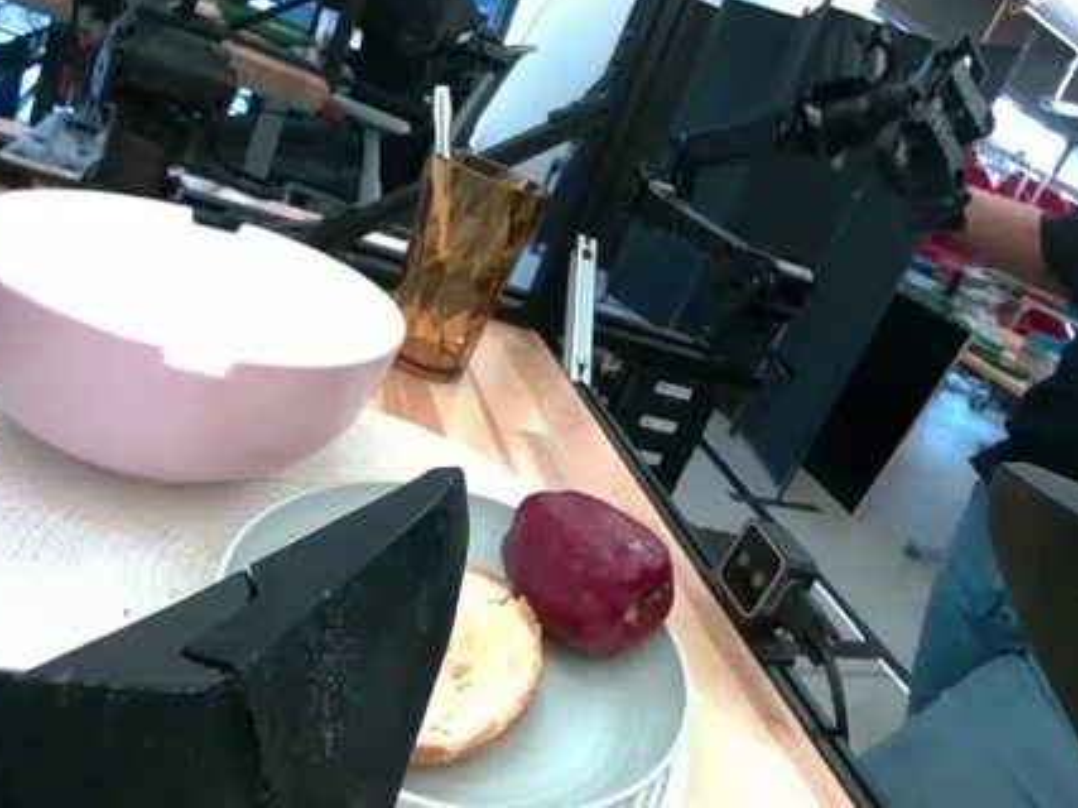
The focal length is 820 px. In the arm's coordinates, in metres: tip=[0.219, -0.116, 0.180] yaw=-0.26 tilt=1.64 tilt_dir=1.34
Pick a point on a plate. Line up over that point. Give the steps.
Plate: pixel (589, 753)
Where the gripper would land: below the picture
Error right in the picture ≈ 0.043 m
Error up in the picture ≈ 0.168 m
Picture right, in the arm's axes = (cos(yaw), sin(yaw)) = (cos(-0.26), sin(-0.26)) = (0.966, -0.257)
Picture up, in the arm's axes = (-sin(yaw), cos(yaw)) = (0.257, 0.966)
Move = error right * picture right + error up * picture up = 0.043 * (0.966, -0.257) + 0.168 * (0.257, 0.966) = (0.085, 0.151) m
New position = tip + move = (0.219, -0.116) + (0.085, 0.151) = (0.304, 0.035) m
Distance to move = sqrt(0.085^2 + 0.151^2) = 0.173 m
Lined up before moving (within 0.02 m)? 0.173 >= 0.02, so no
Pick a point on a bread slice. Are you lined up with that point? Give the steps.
Bread slice: pixel (488, 677)
Where the gripper would land: below the picture
Error right in the picture ≈ -0.007 m
Error up in the picture ≈ 0.161 m
Picture right, in the arm's axes = (cos(yaw), sin(yaw)) = (cos(-0.26), sin(-0.26)) = (0.966, -0.257)
Picture up, in the arm's axes = (-sin(yaw), cos(yaw)) = (0.257, 0.966)
Move = error right * picture right + error up * picture up = -0.007 * (0.966, -0.257) + 0.161 * (0.257, 0.966) = (0.035, 0.157) m
New position = tip + move = (0.219, -0.116) + (0.035, 0.157) = (0.254, 0.041) m
Distance to move = sqrt(0.035^2 + 0.157^2) = 0.161 m
Lined up (within 0.02 m)? 0.161 >= 0.02, so no
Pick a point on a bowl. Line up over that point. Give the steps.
Bowl: pixel (140, 382)
Where the gripper would land: below the picture
Error right in the picture ≈ -0.168 m
Error up in the picture ≈ 0.189 m
Picture right, in the arm's axes = (cos(yaw), sin(yaw)) = (cos(-0.26), sin(-0.26)) = (0.966, -0.257)
Picture up, in the arm's axes = (-sin(yaw), cos(yaw)) = (0.257, 0.966)
Move = error right * picture right + error up * picture up = -0.168 * (0.966, -0.257) + 0.189 * (0.257, 0.966) = (-0.114, 0.226) m
New position = tip + move = (0.219, -0.116) + (-0.114, 0.226) = (0.105, 0.110) m
Distance to move = sqrt((-0.114)^2 + 0.226^2) = 0.253 m
Lined up before moving (within 0.02 m)? 0.253 >= 0.02, so no
